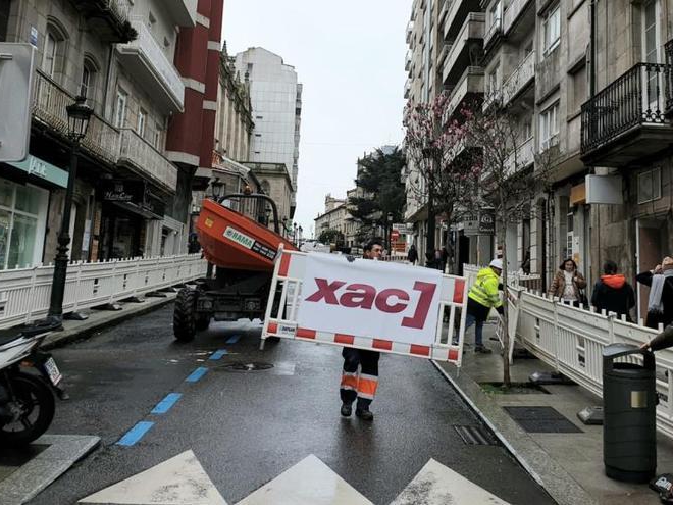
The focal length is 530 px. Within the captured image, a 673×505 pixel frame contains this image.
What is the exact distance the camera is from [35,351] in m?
4.62

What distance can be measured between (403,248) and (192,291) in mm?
30978

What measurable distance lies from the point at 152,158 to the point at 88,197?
143 inches

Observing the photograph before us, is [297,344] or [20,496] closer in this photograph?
[20,496]

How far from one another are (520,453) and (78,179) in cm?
1716

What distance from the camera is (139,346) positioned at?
9.87 metres

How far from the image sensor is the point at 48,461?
4218mm

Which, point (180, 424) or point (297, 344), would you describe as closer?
point (180, 424)

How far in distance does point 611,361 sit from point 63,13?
723 inches

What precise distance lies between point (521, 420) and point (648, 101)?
27.0 feet

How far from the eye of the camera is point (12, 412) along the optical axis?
4.37m

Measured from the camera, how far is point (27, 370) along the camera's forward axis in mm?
5141

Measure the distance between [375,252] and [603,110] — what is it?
27.8 feet

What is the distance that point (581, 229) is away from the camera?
15.4 m

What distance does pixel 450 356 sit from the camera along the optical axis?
19.1 feet

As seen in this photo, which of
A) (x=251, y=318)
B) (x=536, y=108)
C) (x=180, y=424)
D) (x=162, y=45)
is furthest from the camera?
(x=162, y=45)

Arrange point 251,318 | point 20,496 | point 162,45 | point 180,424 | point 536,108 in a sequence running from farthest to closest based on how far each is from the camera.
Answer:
point 162,45
point 536,108
point 251,318
point 180,424
point 20,496

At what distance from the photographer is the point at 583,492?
394 cm

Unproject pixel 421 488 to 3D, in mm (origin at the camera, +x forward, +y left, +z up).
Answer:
(4058, -656, -1811)

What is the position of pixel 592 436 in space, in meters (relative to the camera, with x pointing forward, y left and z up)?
(5.31, -2.61, -1.87)

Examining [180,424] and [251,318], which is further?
[251,318]

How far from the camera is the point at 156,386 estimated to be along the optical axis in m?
6.94

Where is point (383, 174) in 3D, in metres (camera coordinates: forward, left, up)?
(59.38, -5.34, 8.69)
